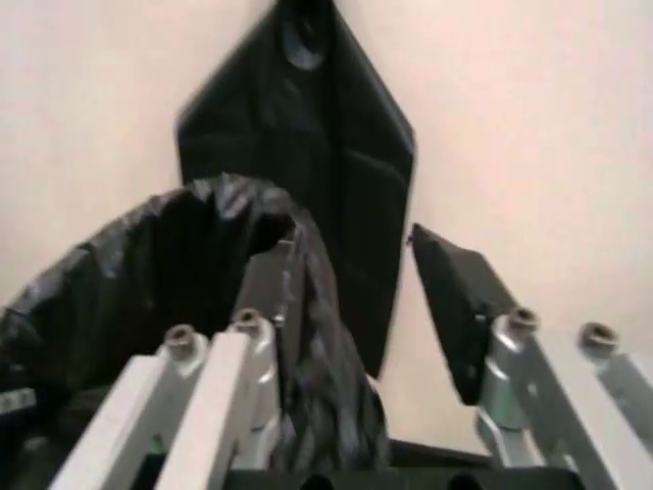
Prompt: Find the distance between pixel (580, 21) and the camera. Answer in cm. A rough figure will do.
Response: roughly 36 cm

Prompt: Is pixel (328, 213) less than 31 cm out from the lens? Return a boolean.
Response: false

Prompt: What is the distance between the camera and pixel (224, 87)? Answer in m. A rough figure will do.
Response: roughly 0.38 m

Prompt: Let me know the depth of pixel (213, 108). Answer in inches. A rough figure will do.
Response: roughly 15 in

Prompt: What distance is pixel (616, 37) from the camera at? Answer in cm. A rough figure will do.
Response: roughly 36 cm

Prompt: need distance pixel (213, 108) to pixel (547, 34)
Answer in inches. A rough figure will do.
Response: roughly 15 in

